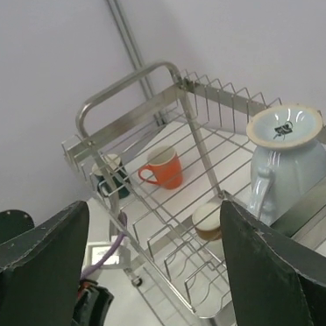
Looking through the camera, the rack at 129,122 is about 58 centimeters away.
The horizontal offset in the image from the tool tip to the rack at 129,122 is 5 centimeters to the left.
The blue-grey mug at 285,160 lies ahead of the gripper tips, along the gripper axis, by 11 centimeters.
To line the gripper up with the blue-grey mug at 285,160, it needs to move 11 centimeters to the right.
